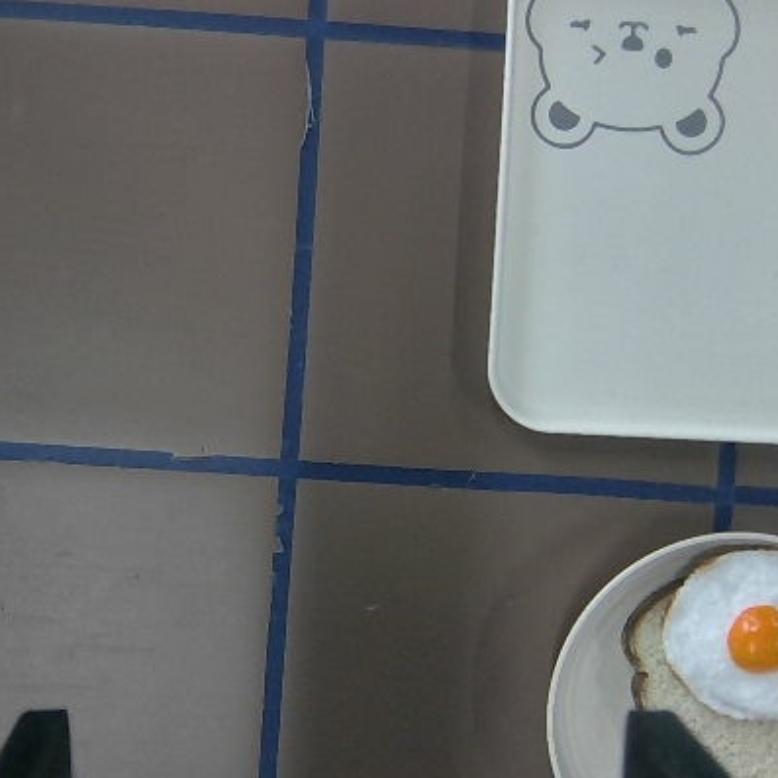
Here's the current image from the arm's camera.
1. Please state whether the tray near x=692, y=281 is down or up from the plate near x=588, y=696 in the image frame.
up
2. Should the gripper translate right or left in the image frame to decrease separation from the plate near x=588, y=696?
right
3. In the picture, does the tray near x=692, y=281 sit to the left or to the right of the jaws of the gripper?
right
